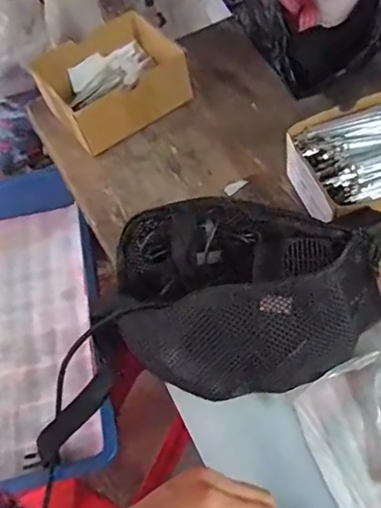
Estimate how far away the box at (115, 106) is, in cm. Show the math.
Edges: (53, 115), (175, 42)
Actual span ≈ 17.7 cm
Apparent span = √((175 − 53)² + (115 − 42)²) = 142 px
Focal length ≈ 500 px
Distance from the camera = focal length × actual span / apparent span = 500 × 17.7 / 142 = 62.3 cm
